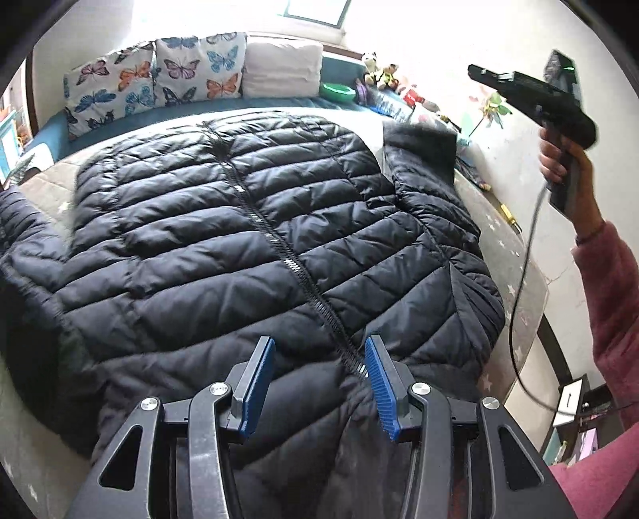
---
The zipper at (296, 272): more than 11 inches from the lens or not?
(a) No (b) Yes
a
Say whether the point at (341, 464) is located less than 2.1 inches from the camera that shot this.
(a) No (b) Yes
a
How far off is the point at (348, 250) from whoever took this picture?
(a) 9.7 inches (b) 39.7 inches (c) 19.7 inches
a
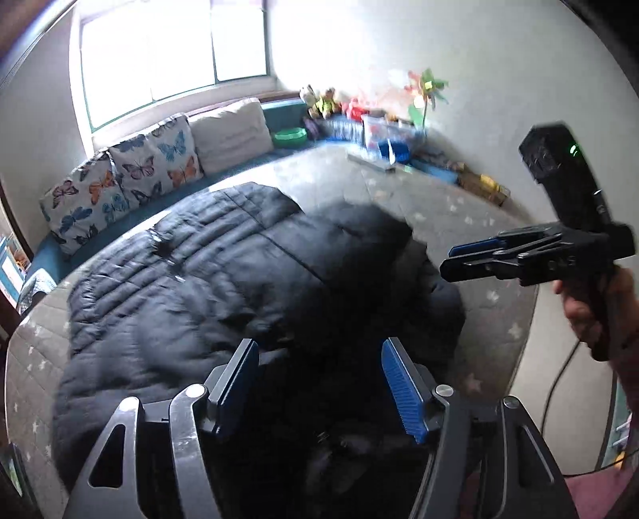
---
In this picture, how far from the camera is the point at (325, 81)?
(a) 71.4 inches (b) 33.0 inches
a
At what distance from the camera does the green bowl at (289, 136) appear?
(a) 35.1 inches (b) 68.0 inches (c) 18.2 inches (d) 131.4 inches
b
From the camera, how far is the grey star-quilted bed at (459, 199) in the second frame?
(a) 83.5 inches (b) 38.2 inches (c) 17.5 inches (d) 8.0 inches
c
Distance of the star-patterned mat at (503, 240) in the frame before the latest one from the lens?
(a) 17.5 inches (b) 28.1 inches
a
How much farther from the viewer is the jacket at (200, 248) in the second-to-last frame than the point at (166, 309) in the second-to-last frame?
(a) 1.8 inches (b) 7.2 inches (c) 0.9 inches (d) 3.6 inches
a
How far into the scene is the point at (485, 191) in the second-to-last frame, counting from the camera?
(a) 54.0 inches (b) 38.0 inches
a
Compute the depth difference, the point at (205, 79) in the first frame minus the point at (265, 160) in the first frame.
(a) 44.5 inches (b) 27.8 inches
b
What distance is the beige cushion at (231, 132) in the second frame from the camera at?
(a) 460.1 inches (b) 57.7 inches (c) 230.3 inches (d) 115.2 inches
b
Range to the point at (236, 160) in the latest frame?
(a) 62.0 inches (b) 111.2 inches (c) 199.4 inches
a
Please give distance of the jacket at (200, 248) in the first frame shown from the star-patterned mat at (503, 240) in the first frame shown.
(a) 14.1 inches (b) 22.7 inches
b
